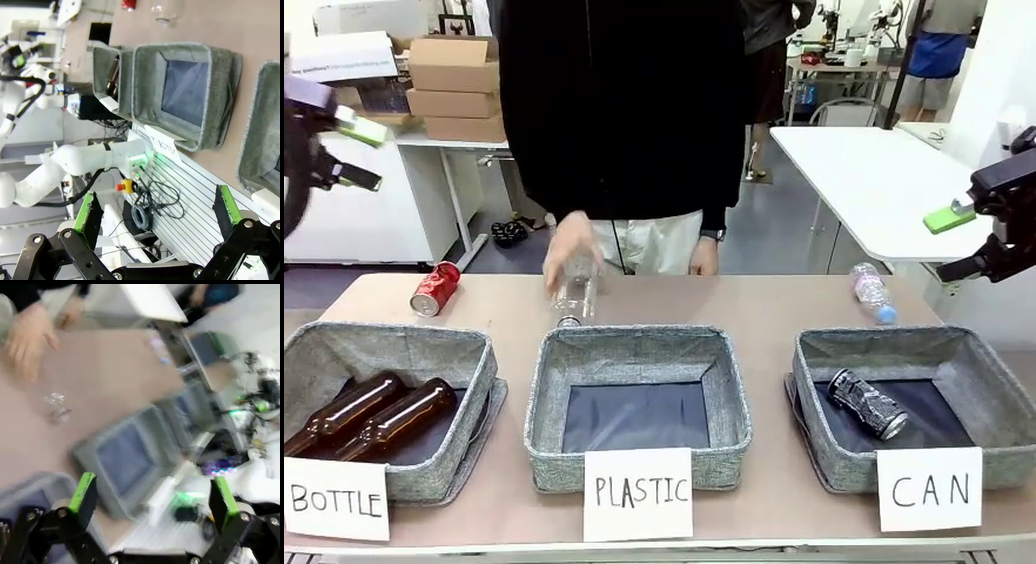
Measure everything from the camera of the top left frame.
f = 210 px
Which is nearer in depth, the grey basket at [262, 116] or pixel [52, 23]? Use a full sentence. The grey basket at [262, 116] and pixel [52, 23] differ in depth, and the closer of them is the grey basket at [262, 116].
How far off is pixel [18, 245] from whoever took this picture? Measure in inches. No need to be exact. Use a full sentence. From the lens, pixel [18, 245] is about 114in away.
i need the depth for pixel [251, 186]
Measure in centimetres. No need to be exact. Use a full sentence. Pixel [251, 186] has a depth from the camera of 33cm.
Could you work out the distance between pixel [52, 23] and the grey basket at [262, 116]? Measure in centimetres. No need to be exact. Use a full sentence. The Euclidean distance from pixel [52, 23] to the grey basket at [262, 116] measures 532cm.
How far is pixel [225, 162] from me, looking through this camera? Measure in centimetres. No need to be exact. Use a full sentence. The z-distance from the camera to pixel [225, 162] is 46cm.
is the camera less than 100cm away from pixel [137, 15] yes
